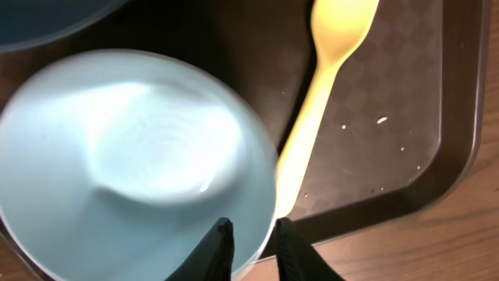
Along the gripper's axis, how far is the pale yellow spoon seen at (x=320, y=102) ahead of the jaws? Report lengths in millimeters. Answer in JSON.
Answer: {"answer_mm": 67}
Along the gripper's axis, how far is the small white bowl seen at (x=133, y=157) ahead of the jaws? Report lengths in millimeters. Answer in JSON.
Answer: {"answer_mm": 57}
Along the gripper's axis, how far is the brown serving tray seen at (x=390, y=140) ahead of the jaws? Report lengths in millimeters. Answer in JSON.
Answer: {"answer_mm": 79}
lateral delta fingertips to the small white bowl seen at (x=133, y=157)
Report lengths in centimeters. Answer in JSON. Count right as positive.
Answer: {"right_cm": -6.8}
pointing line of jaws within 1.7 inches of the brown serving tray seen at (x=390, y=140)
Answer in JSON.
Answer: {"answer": false}
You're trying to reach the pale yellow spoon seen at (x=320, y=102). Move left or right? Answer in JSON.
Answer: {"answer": "right"}
